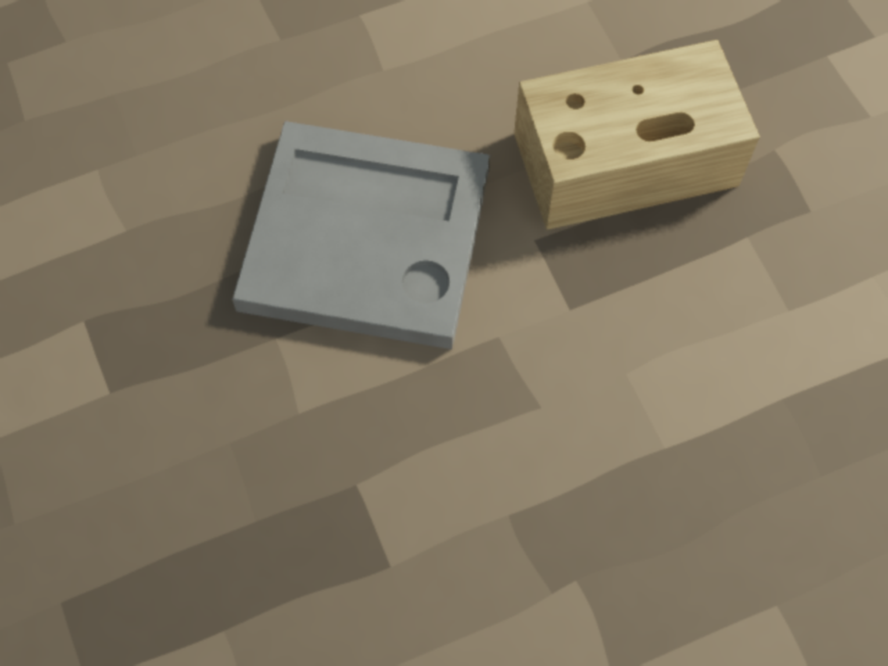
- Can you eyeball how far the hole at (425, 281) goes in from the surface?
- 0.006m
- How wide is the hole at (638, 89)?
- 0.007m
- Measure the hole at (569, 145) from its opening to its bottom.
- 0.010m
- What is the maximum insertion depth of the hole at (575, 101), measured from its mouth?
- 0.007m
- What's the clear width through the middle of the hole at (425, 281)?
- 0.026m
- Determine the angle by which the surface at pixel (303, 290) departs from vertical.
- 90 deg
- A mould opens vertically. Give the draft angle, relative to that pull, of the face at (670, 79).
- 90 deg
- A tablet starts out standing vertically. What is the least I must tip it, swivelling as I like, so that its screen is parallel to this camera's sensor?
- 65 deg
